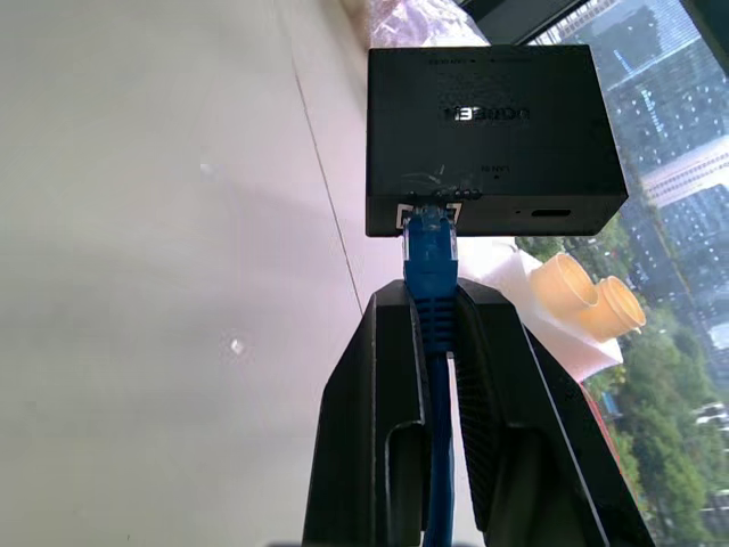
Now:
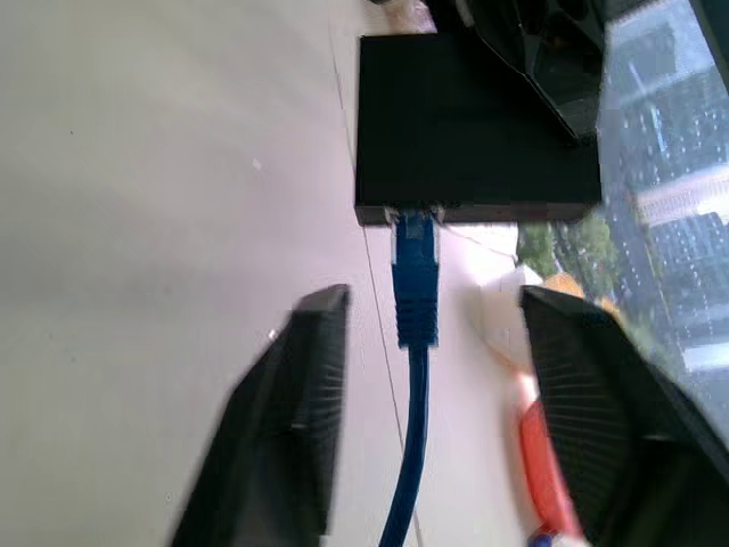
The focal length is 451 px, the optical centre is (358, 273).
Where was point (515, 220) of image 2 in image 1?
moved
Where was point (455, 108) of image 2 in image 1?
moved
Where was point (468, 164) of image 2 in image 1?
moved
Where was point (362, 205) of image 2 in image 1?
moved
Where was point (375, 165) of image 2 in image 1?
moved
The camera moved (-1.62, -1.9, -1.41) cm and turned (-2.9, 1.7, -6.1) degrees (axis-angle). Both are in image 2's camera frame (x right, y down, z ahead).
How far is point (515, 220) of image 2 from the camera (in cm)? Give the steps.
Same point in image 1: it moved, so can't triangulate
Depth: about 10.9 cm
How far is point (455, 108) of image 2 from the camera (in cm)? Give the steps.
Same point in image 1: it moved, so can't triangulate
Depth: about 10.2 cm
